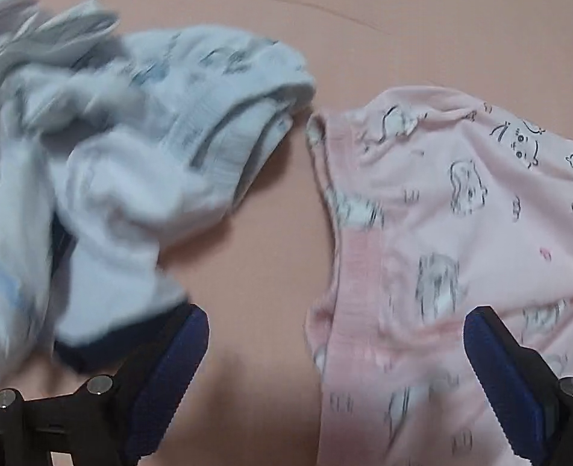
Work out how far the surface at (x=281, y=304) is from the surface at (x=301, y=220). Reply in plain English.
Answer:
In the real scene, the surface at (x=281, y=304) and the surface at (x=301, y=220) are separated by 43 mm, point to point.
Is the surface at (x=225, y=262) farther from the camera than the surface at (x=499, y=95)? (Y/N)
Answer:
N
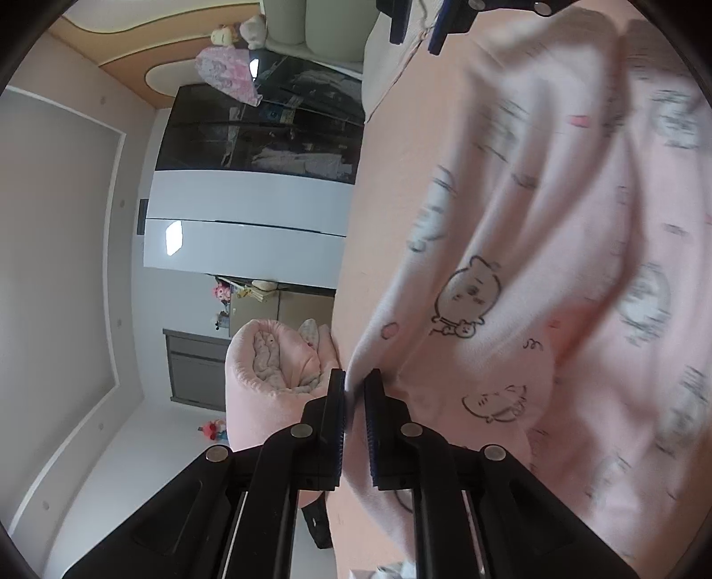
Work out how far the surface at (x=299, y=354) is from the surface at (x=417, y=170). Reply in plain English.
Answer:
In the real scene, the surface at (x=299, y=354) and the surface at (x=417, y=170) are separated by 700 mm, point to point.
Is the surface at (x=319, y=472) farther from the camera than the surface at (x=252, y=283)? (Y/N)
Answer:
N
